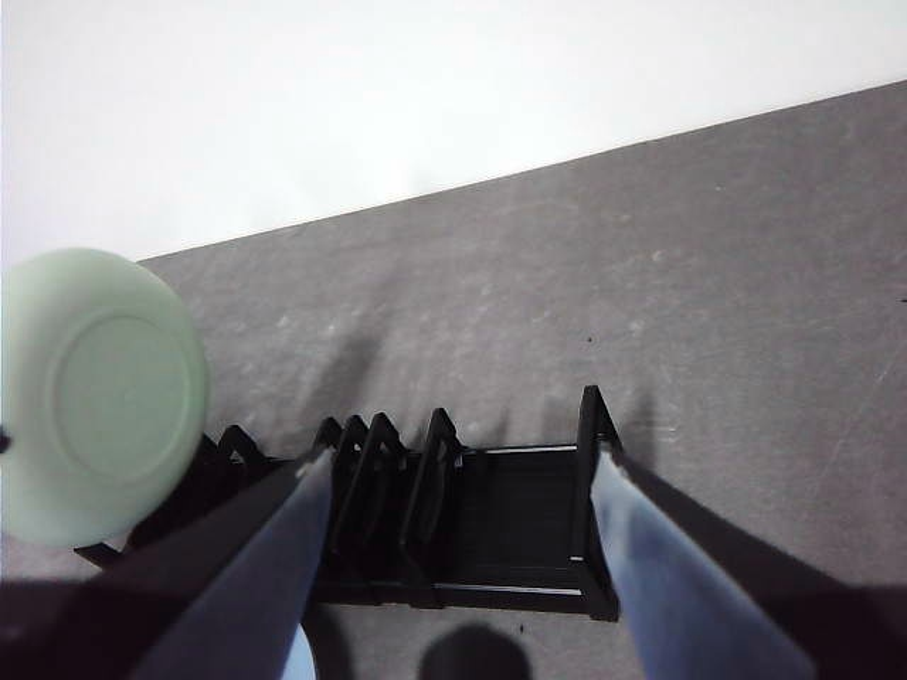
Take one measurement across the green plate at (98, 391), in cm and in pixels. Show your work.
Actual size ~ 17.7 cm
Edges: (101, 541), (108, 252)
Size in the image = sqrt((108 - 101)**2 + (541 - 252)**2) = 289 px
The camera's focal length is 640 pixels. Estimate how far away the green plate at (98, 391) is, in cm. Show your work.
Distance from the camera = focal length * actual size / size in the image = 640 * 17.7 / 289 = 39.2 cm
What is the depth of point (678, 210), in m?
0.62
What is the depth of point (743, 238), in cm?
55.6
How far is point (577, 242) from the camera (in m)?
0.64
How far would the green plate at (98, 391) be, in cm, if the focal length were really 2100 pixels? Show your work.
Distance from the camera = focal length * actual size / size in the image = 2100 * 17.7 / 289 = 128.6 cm
